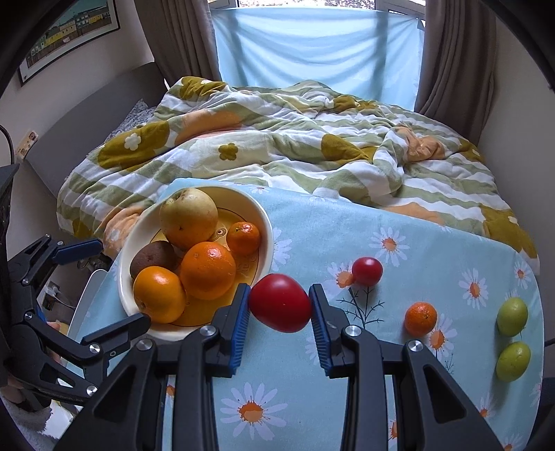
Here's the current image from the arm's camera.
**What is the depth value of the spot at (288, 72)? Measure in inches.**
42.4 in

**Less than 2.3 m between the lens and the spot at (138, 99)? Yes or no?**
yes

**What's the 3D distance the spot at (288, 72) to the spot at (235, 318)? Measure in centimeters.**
148.4 cm

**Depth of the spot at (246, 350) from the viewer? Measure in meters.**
0.187 m

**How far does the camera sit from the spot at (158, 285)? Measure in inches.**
6.8 in

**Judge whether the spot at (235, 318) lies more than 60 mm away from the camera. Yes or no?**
yes

